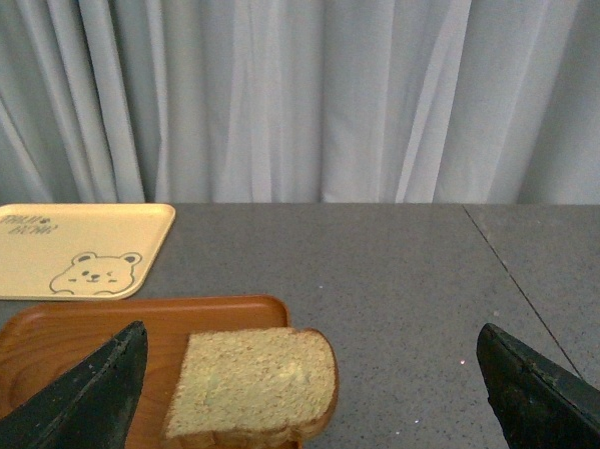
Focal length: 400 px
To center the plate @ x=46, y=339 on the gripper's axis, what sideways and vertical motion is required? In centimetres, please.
25.9 cm to the left, 23.1 cm down.
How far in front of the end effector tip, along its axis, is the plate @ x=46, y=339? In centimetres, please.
About 23.9 cm.
